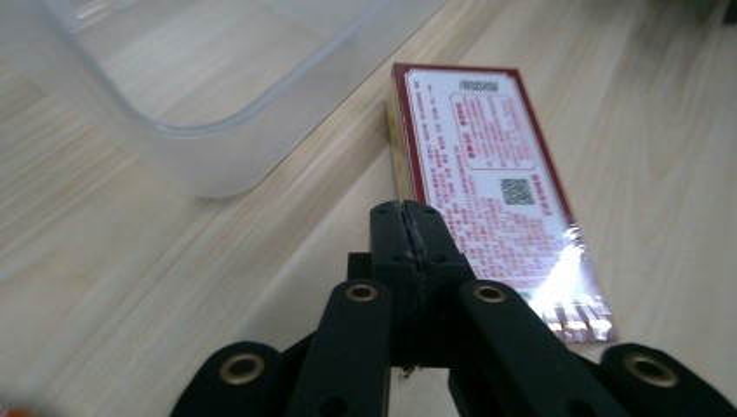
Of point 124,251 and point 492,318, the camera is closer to point 492,318.
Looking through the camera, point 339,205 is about 16 centimetres away.
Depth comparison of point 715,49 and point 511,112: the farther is point 715,49.
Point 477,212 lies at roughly 13 centimetres from the camera.
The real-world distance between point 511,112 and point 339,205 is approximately 8 centimetres.
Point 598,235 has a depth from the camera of 16 centimetres.
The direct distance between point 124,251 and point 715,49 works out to 35 centimetres.
